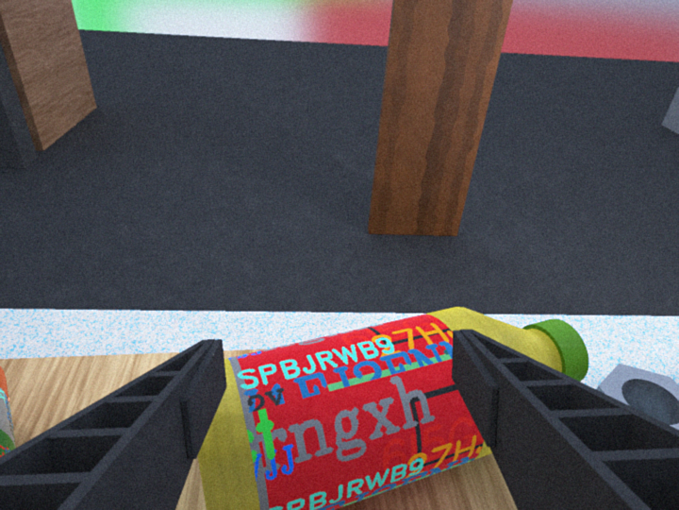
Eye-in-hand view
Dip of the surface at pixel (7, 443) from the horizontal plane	80 deg
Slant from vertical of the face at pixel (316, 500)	6 deg
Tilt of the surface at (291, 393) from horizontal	14 deg
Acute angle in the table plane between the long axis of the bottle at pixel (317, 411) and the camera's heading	67 deg
